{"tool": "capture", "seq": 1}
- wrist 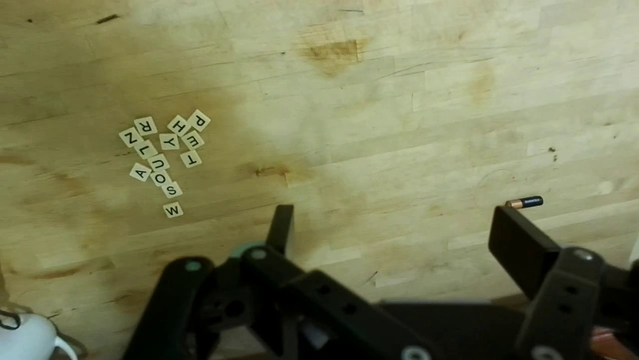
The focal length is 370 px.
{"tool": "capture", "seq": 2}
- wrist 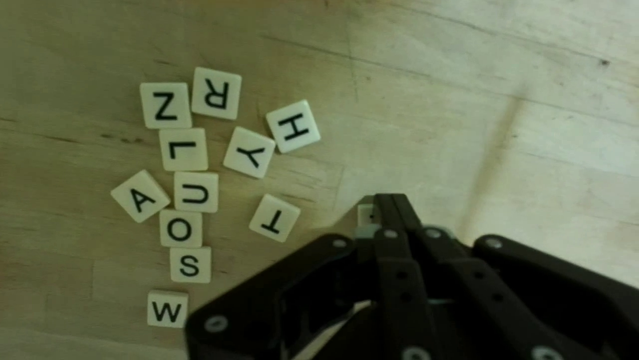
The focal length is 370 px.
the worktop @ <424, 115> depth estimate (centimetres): 16.3
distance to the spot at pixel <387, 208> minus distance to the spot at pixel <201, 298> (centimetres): -3.6
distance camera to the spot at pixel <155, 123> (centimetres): 15.3
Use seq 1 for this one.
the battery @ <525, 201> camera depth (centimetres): 52.8
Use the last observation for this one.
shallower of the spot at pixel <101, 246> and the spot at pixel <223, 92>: spot at pixel <223, 92>
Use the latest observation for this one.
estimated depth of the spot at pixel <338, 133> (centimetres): 16.3
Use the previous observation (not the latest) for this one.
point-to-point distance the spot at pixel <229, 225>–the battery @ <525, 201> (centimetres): 41.8
